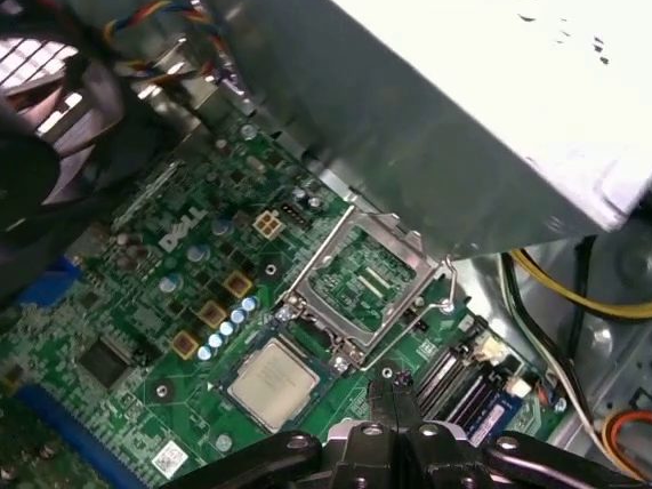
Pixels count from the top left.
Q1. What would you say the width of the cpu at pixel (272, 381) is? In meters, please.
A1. around 0.034 m

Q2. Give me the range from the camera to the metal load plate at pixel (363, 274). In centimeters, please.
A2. around 22.4 cm

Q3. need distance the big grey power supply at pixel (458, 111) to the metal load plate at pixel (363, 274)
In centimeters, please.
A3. around 14.3 cm

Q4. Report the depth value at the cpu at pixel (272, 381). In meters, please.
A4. around 0.209 m

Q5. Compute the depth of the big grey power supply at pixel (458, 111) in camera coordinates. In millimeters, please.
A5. around 91 mm

